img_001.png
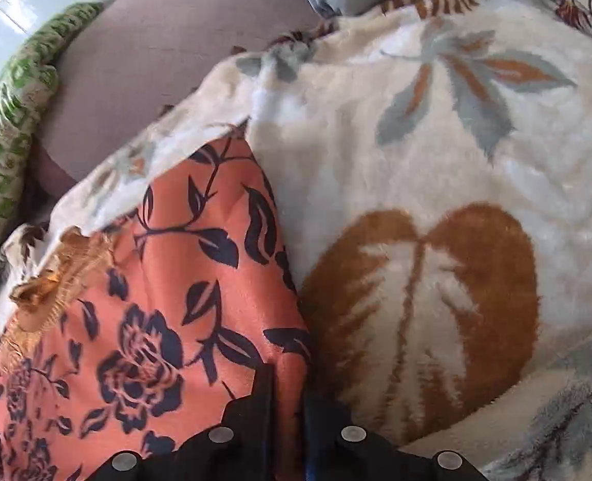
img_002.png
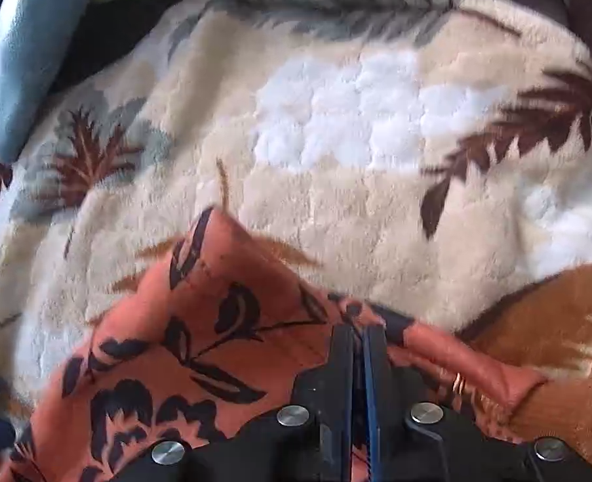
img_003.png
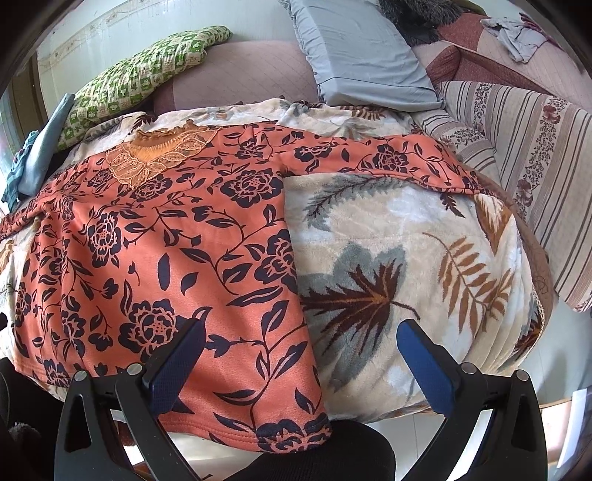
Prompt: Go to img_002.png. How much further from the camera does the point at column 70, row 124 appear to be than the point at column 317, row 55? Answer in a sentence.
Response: Behind the point at column 317, row 55, at a greater camera distance, sits the point at column 70, row 124, by 4.5 cm.

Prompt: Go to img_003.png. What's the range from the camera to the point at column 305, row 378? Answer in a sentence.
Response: The point at column 305, row 378 sits 14.8 cm from the camera.

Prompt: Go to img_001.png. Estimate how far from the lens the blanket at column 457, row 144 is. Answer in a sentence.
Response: From the lens, the blanket at column 457, row 144 is about 14.6 cm away.

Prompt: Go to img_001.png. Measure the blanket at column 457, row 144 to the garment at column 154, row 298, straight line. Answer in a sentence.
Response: Between the blanket at column 457, row 144 and the garment at column 154, row 298, the distance is 17.4 cm.

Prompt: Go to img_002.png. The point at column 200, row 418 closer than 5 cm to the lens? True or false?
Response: False

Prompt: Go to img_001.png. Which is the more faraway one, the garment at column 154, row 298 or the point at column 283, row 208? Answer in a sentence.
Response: Comparing how far the garment at column 154, row 298 and the point at column 283, row 208 are from the camera, the farther is the point at column 283, row 208.

